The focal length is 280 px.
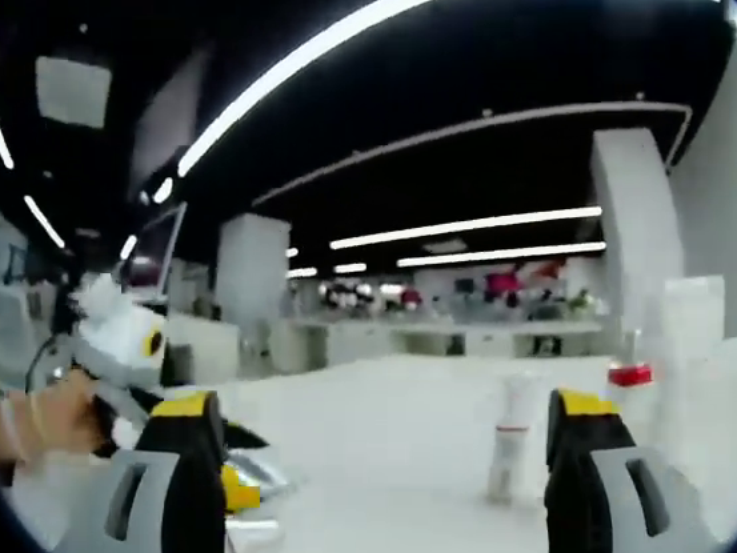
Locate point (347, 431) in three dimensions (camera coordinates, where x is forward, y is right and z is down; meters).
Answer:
(0.205, -0.019, 0.125)

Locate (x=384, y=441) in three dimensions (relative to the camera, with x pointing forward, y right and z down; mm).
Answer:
(190, 11, 126)

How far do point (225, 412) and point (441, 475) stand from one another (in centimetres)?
19.4

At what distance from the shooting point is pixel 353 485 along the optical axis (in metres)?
0.144

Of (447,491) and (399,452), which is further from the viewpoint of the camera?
(399,452)

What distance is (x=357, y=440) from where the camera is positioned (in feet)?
0.632

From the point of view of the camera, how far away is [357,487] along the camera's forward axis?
14.2 centimetres

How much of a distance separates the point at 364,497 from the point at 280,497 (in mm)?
52

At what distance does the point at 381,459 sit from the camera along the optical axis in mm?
170

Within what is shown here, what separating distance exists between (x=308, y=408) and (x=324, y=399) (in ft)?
0.074

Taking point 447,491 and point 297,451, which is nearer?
point 447,491

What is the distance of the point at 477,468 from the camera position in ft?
0.486

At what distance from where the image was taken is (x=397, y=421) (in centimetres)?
21.5

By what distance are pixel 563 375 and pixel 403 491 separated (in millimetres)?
230

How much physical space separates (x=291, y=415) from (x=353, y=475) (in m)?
0.093

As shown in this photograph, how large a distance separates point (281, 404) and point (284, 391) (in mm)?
27

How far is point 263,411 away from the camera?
228 millimetres

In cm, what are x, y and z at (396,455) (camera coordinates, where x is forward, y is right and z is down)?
(17.4, 1.8, 12.8)

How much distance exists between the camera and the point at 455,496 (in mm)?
126

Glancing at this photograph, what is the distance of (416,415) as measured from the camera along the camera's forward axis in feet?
0.732

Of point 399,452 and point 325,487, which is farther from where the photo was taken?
point 399,452
